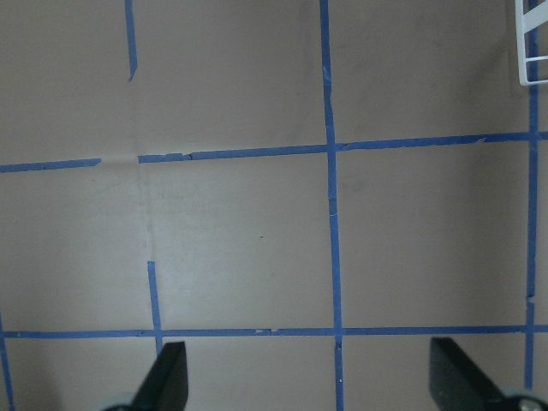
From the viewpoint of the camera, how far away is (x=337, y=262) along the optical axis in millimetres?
509

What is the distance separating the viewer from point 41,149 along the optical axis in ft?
1.734

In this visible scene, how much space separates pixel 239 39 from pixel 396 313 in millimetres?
398

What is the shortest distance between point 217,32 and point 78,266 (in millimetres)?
363

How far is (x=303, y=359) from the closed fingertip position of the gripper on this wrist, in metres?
0.399

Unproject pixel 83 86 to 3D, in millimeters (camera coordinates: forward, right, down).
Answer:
(513, -254, -151)

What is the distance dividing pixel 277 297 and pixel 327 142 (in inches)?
8.32

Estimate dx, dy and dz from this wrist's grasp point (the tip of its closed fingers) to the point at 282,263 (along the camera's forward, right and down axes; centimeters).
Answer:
(35.6, -0.5, 1.8)

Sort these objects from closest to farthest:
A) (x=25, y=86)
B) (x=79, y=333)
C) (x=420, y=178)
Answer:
(x=420, y=178)
(x=25, y=86)
(x=79, y=333)

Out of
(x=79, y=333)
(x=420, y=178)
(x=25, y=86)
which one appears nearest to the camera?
(x=420, y=178)

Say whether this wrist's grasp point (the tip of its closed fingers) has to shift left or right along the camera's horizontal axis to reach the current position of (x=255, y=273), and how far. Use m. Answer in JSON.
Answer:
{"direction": "left", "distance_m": 0.041}

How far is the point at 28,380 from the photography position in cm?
57.3

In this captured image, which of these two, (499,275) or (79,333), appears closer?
(499,275)

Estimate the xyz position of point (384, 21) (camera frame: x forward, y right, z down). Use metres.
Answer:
(0.469, 0.125, -0.215)

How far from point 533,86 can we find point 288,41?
0.961 ft

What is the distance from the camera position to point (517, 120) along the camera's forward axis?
0.467 meters

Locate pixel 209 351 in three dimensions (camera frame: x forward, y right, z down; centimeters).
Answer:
(54.0, -9.5, 20.3)

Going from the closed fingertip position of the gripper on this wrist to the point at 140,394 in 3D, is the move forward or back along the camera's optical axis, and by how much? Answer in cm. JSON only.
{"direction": "back", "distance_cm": 4.8}

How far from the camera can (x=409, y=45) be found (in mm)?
469

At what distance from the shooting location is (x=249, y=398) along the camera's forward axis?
543mm

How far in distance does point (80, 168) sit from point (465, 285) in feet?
1.711

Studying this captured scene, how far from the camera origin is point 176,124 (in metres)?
0.507

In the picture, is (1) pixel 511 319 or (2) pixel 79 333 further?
(2) pixel 79 333

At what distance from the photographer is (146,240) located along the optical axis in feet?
1.738

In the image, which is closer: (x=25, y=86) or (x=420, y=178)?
(x=420, y=178)

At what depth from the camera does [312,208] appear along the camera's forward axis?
19.83 inches

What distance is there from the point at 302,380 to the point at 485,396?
1.517ft
